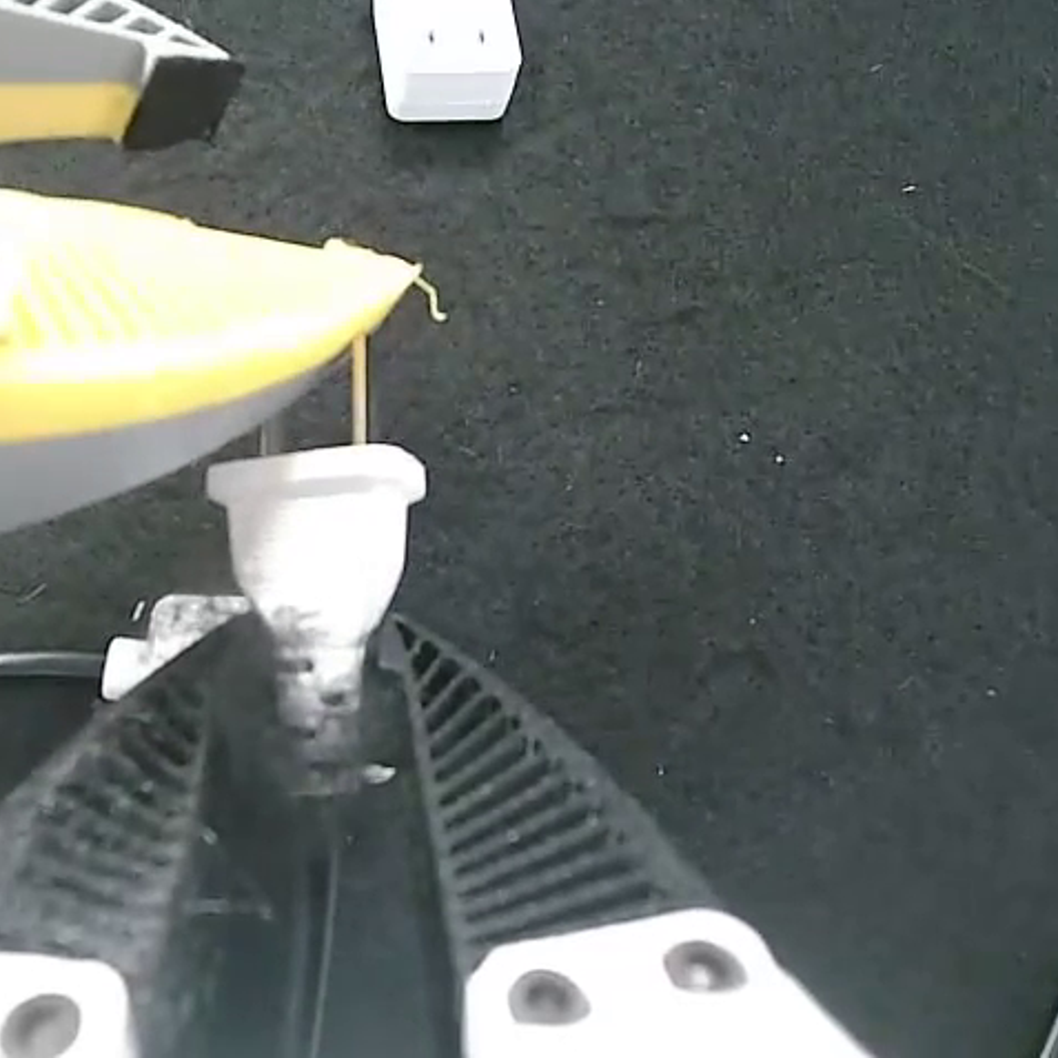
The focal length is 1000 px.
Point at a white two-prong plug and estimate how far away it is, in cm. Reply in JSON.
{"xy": [316, 515], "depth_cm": 11.3}
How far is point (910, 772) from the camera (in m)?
0.21
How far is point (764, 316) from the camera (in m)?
0.24
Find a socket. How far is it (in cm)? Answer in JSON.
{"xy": [449, 49], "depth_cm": 22.6}
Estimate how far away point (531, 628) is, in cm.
20.9
